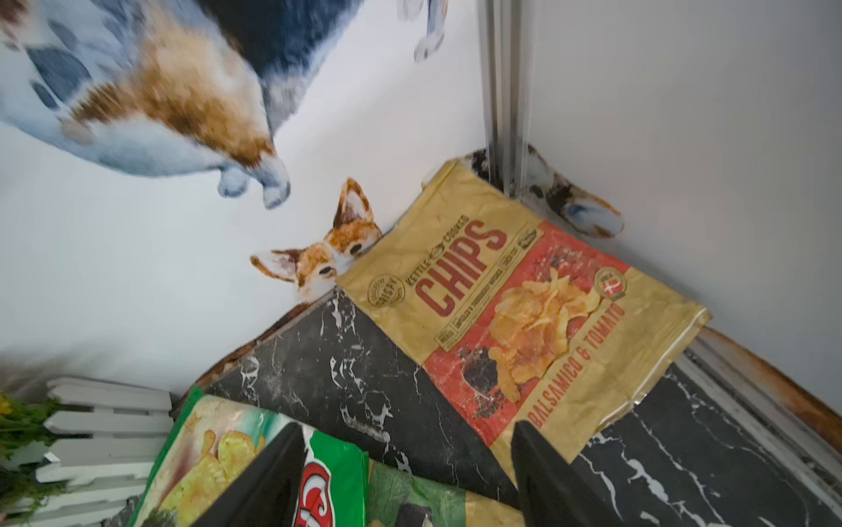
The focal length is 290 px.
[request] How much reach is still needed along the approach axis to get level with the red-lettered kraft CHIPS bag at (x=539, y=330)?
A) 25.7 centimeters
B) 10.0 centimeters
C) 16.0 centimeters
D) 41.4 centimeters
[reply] C
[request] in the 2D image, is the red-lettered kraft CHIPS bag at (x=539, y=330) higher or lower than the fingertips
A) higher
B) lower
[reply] A
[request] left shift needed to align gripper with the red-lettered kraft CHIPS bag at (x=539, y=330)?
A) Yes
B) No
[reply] B
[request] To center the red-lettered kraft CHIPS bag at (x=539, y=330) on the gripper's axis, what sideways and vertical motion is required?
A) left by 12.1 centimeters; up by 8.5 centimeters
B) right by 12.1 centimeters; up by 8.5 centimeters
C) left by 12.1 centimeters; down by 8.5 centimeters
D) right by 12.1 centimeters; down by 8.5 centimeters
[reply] D
